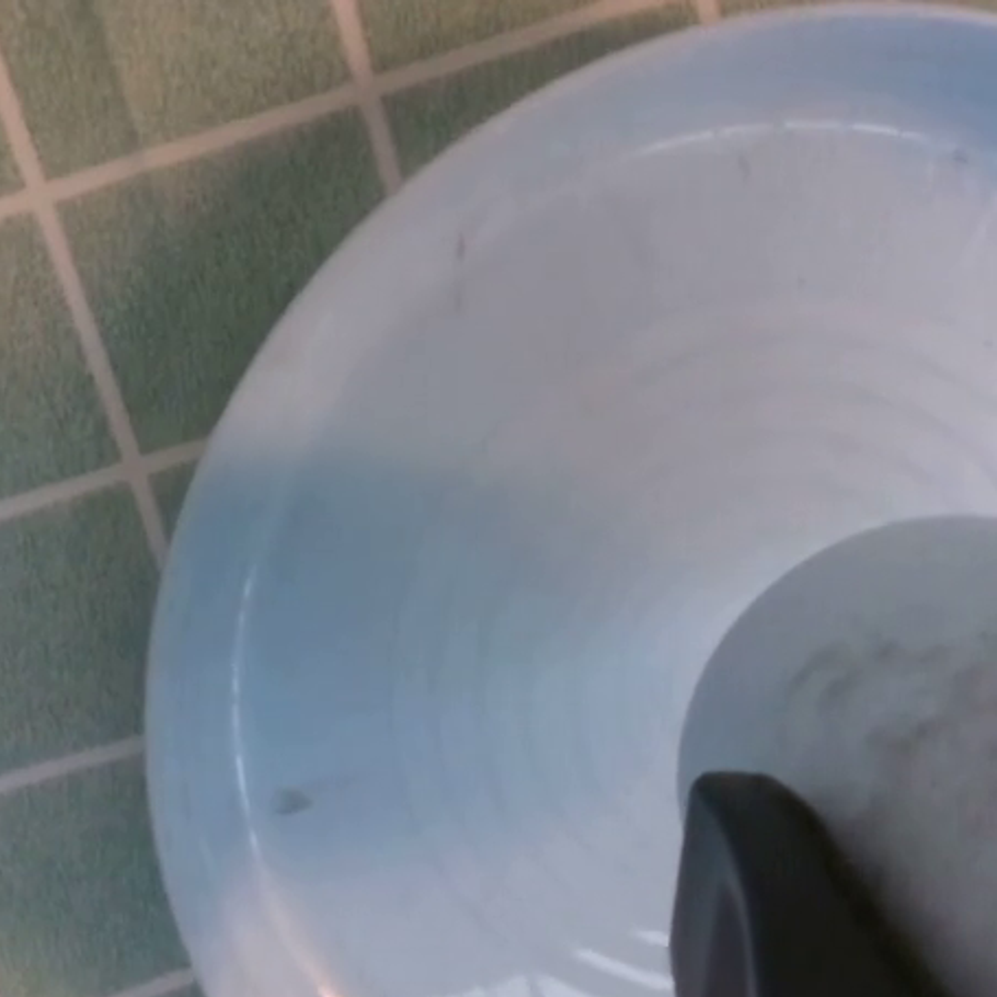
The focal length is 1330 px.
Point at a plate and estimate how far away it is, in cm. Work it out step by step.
Pixel: (662, 345)
Endpoints: (178, 529), (873, 529)
Size in the image = 873 - 178 = 695 px
Real size ≈ 10.0 cm
Depth = focal length · real size / size in the image = 1330 · 10.0 / 695 = 19.1 cm
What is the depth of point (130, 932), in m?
0.198
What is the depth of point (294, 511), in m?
0.188
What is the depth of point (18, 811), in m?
0.193
